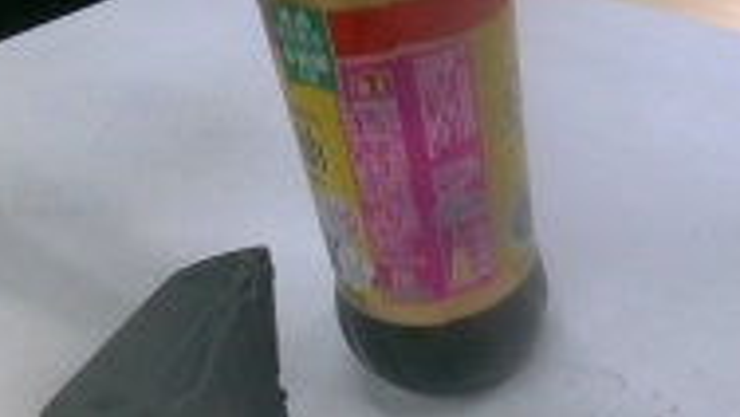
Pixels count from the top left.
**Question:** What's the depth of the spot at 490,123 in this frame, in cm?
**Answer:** approximately 20.6 cm

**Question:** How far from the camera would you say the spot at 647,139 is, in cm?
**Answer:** approximately 34.5 cm

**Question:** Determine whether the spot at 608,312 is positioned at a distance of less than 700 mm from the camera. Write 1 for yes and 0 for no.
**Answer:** 1

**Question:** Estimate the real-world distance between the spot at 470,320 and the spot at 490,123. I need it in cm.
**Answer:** approximately 5.9 cm

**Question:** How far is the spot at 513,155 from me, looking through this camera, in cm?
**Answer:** approximately 21.8 cm

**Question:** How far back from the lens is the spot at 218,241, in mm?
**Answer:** approximately 345 mm

